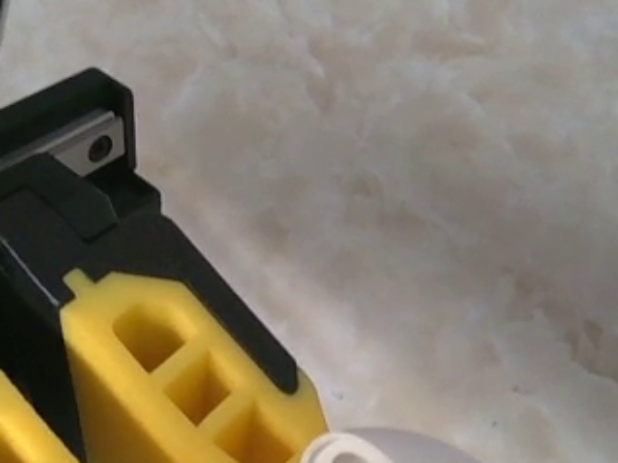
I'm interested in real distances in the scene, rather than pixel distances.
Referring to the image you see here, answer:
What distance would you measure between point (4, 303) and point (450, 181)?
0.299 metres

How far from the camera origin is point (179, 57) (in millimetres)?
460

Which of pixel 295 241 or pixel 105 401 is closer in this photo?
pixel 105 401

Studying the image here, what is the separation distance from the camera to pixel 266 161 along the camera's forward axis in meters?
0.419

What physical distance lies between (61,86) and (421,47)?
31.9 cm

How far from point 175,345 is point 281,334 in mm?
257

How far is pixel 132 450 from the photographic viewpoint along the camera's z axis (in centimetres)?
11.8

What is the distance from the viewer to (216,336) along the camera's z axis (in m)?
0.119

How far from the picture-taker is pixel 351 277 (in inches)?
15.06

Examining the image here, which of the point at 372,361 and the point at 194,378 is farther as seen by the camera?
the point at 372,361

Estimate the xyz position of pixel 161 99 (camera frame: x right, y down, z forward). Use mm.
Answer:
(-86, -76, 448)

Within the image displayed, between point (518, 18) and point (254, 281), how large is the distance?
20.7 cm

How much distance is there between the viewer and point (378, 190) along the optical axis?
0.401m

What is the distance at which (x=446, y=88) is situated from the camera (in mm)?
421

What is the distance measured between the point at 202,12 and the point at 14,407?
1.323 feet

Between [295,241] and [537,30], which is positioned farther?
[537,30]

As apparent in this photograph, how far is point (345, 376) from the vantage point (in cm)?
36.1

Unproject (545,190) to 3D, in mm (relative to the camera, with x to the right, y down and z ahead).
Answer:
(117, -20, 386)

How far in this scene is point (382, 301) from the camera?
37.4 centimetres

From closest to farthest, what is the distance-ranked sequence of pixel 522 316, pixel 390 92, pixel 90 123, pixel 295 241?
1. pixel 90 123
2. pixel 522 316
3. pixel 295 241
4. pixel 390 92

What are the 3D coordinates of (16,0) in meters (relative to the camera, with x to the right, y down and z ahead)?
(-0.192, -0.151, 0.502)

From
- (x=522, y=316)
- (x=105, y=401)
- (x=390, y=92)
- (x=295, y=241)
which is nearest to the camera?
(x=105, y=401)

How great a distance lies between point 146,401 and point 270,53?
363 mm
